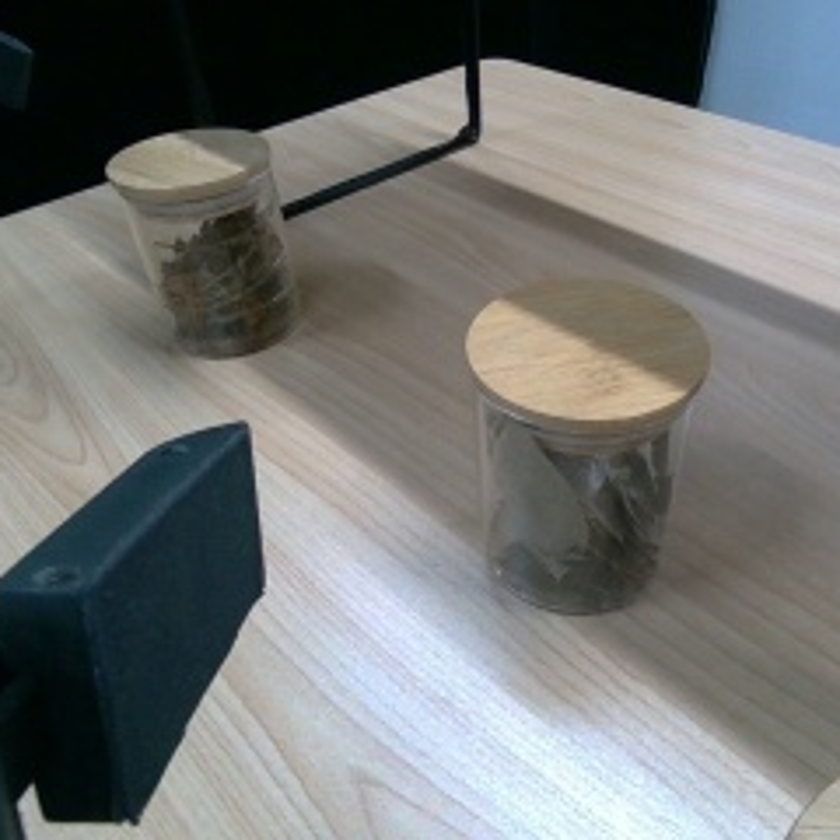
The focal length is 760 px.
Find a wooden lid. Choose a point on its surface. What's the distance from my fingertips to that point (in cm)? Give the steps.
Where the fingertips would meet: at (558, 463), depth ≈ 11.2 cm
Wooden lid: at (589, 358), depth ≈ 20.6 cm
Ahead = object depth - fingertip depth = 20.6 - 11.2 = 9.4 cm
Right of the fingertips ≈ 1.6 cm
Down from the fingertips ≈ -2.3 cm
Total distance = √(ahead² + right² + down²) = √(9.4² + 1.6² + (-2.3)²) = 9.8 cm
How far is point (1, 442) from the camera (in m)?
0.315
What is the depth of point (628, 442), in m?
0.197
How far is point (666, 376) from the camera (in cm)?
19.9
